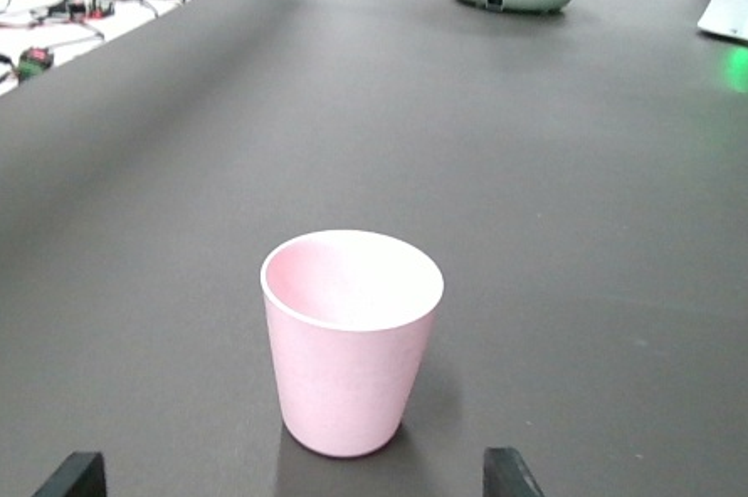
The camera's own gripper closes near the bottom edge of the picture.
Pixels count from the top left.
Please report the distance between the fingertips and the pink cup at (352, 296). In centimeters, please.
Something like 15.2 centimeters.
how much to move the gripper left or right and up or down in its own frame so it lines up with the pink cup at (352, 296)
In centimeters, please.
Go 1.6 centimeters right and 2.7 centimeters up.
